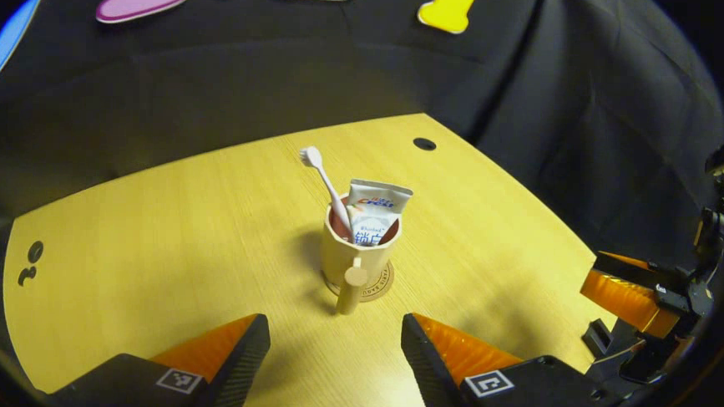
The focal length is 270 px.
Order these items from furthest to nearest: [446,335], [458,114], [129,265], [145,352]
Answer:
[458,114] > [129,265] > [145,352] > [446,335]

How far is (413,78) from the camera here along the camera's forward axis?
19.59 inches

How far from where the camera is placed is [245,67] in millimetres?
307

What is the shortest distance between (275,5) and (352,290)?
38.8cm

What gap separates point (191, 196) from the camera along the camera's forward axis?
36.4 centimetres

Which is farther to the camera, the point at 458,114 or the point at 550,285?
the point at 458,114

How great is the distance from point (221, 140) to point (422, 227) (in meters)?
0.37

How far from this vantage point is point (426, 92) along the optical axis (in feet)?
1.82

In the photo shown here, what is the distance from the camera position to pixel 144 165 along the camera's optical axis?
1.133 feet

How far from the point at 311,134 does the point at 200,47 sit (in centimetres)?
30.0

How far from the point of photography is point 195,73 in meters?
0.27

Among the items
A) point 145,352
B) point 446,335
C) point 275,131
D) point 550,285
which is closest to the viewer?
point 446,335

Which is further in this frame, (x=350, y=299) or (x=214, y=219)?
(x=214, y=219)

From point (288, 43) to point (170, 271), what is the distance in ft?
1.28

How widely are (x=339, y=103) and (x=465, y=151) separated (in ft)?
1.08

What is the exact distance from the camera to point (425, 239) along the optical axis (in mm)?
388

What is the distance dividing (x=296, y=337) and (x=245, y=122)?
375 mm

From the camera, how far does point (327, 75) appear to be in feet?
1.30

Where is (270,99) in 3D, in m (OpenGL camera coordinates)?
(-0.146, 0.191, -0.385)

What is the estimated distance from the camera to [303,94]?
1.342ft

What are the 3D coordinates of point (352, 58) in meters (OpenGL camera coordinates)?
(-0.010, 0.274, -0.388)

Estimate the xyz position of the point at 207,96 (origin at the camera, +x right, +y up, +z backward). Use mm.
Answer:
(-221, 179, -313)

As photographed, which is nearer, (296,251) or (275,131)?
(296,251)
